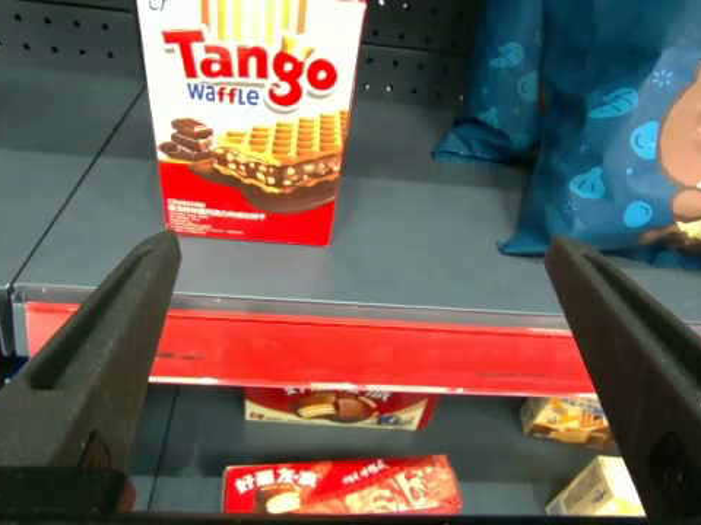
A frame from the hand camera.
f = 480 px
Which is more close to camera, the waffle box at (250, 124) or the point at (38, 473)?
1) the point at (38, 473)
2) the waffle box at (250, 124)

1

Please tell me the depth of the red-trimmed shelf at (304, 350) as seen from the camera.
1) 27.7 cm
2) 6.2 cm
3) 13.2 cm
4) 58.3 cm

1

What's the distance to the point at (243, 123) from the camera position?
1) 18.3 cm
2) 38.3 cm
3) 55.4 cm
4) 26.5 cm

4

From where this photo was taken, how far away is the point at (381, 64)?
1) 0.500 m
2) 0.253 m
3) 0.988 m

1

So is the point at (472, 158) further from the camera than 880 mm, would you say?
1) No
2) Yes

1

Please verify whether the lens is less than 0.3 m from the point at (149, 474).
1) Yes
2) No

2

